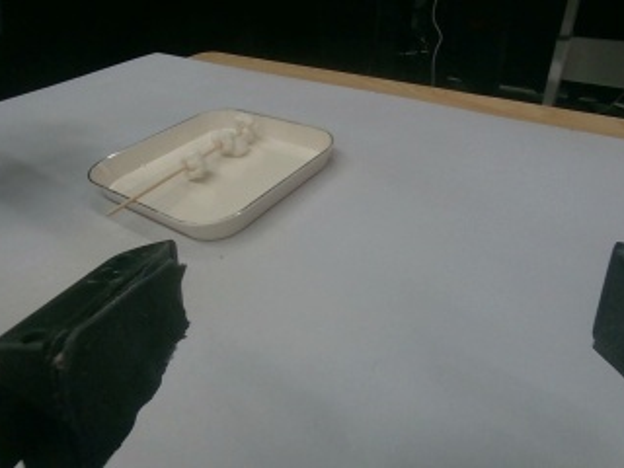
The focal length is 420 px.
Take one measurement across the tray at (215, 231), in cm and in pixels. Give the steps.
True size: about 15.7 cm
Opposite edges: (134, 212), (314, 127)
Size in pixels = sqrt((314 - 134)^2 + (212 - 127)^2) = 199 px
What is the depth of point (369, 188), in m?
0.315
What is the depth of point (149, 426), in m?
0.180
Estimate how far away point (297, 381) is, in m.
0.193
